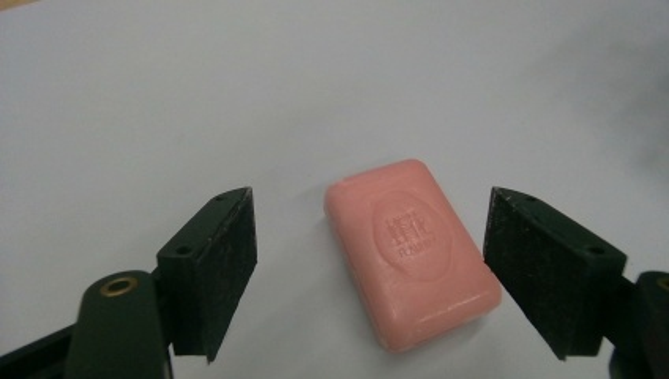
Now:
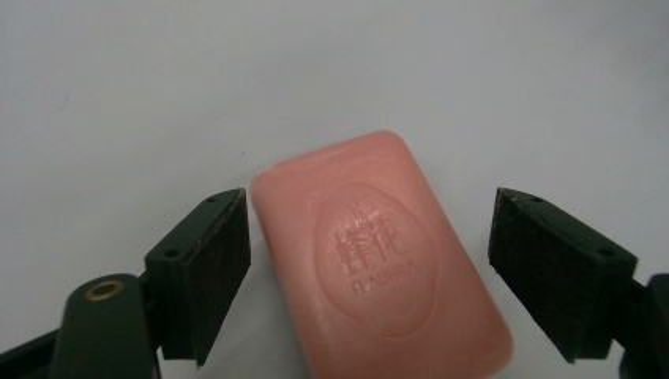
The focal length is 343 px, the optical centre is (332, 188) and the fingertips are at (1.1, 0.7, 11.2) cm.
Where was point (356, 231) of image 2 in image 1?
[399, 219]
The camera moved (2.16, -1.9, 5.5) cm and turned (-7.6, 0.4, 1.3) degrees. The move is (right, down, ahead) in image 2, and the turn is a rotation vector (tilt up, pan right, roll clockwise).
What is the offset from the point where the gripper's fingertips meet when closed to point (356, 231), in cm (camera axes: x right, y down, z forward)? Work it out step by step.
Match in image 1: (399, 219)
Lens distortion: small
With the camera's turn undone = (399, 219) rotated by (7.6, -0.4, -1.3) degrees = (396, 172)
Disparity in y = 172 − 231 = -59 px
Pixels from centre = 172 − 188 = -16 px
Depth = (focal length × move down − pixels from centre × move ahead) ÷ disparity = (343 × (-1.9) − (-16) × 5.5) ÷ (-59) = (-651.7 − (-88)) ÷ (-59) = -563.7 ÷ (-59) = 9.6 cm
Right of the camera = (x − centre x) × depth ÷ focal length = (356 − 332) × 9.6 ÷ 343 = 0.7 cm
Down from the camera = (y − centre y) × depth ÷ focal length = (231 − 188) × 9.6 ÷ 343 = 1.2 cm
Offset = (right, down, depth) − fingertips = (0.7, 1.2, 9.6) − (1.1, 0.7, 11.2) = (-0.4, 0.5, -1.6) cm
Between the fingers? yes
